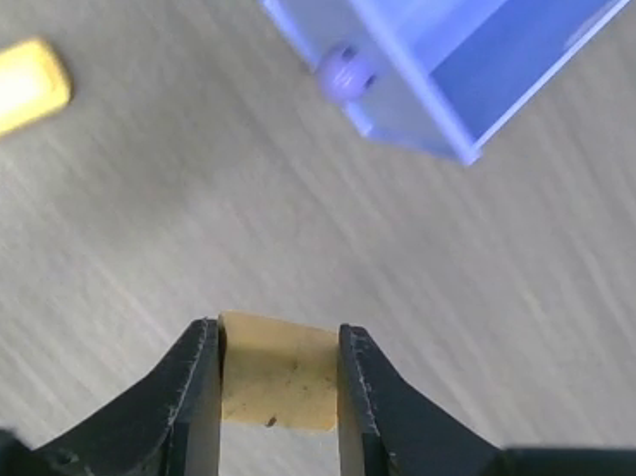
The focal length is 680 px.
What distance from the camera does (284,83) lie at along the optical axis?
0.262 metres

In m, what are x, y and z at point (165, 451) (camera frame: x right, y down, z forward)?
(-0.018, 0.024, 0.076)

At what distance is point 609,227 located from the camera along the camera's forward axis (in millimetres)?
325

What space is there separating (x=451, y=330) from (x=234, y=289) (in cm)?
10.4

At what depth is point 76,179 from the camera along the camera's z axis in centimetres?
24.4

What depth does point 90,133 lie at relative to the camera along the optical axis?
0.243 metres

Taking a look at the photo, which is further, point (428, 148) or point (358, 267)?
point (358, 267)

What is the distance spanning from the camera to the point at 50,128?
238mm

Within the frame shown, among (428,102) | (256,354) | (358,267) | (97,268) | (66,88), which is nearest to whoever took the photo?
(256,354)

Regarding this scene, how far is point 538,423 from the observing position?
1.105ft

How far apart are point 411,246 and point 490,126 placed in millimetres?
89

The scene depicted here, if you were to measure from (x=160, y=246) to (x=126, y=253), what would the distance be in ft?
0.043

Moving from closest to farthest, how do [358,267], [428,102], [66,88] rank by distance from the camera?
[428,102] → [66,88] → [358,267]

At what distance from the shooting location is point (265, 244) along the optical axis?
0.894ft

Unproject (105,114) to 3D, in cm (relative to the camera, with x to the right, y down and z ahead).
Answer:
(-7.7, -4.5, 24.3)

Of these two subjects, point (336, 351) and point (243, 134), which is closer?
point (336, 351)

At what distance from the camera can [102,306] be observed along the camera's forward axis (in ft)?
0.842

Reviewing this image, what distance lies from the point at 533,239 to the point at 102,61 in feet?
0.662

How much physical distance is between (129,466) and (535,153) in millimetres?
270

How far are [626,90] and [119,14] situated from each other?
0.225 m

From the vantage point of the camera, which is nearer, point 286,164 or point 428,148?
point 428,148

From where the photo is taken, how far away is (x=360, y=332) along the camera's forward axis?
13.2 centimetres

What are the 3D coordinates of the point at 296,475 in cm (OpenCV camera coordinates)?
(-1.0, 10.6, 29.9)
